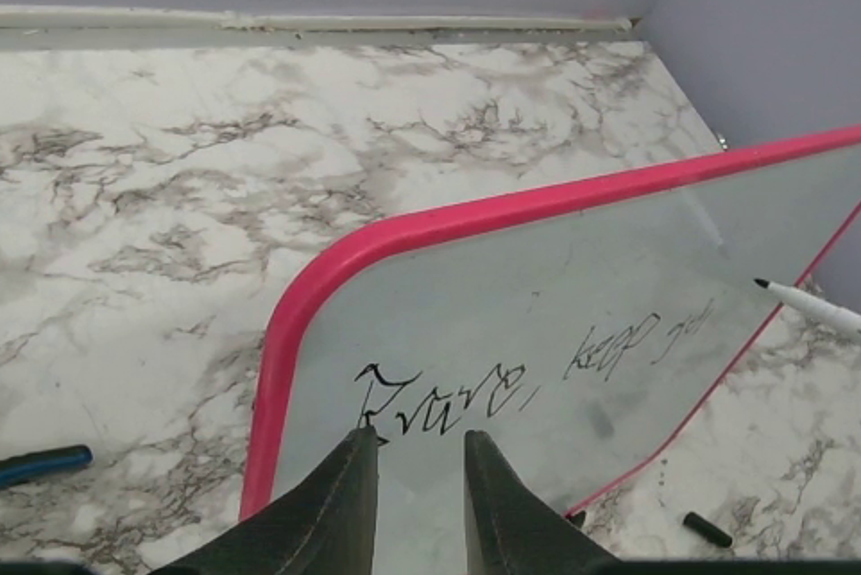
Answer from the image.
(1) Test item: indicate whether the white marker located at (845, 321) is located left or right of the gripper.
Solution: right
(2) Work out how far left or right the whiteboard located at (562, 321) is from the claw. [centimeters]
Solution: right: 4.3
